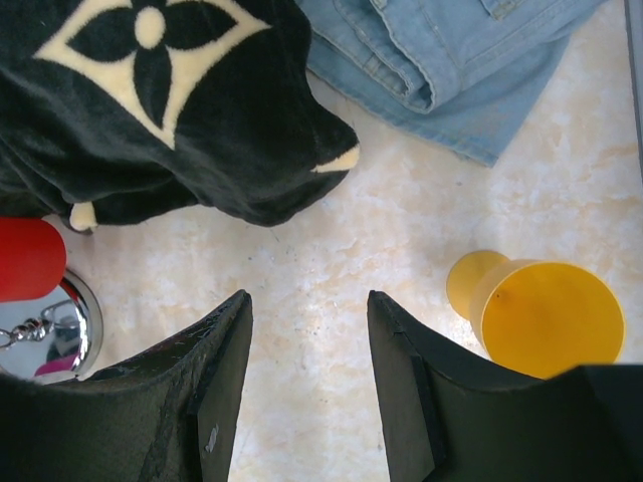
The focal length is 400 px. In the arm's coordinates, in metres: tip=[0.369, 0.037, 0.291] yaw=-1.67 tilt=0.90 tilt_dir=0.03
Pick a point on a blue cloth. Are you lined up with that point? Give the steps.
Blue cloth: at (454, 70)
Spot straight below the gripper: (354, 268)
Offset right in the image ≈ 0.095 m
Offset up in the image ≈ 0.187 m
Image right, in the arm's axes = (cos(yaw), sin(yaw)) = (cos(-1.67), sin(-1.67)) = (-0.099, -0.995)
Image up, in the arm's axes = (-sin(yaw), cos(yaw)) = (0.995, -0.099)
Move = offset right · image right + offset up · image up = 0.095 · (-0.099, -0.995) + 0.187 · (0.995, -0.099) = (0.177, -0.113) m
Goal = tip + move = (0.369, 0.037) + (0.177, -0.113) = (0.546, -0.076) m
Length of the move = √(0.177² + (-0.113)²) = 0.210 m
Lined up (within 0.02 m)? 0.210 ≥ 0.02, so no
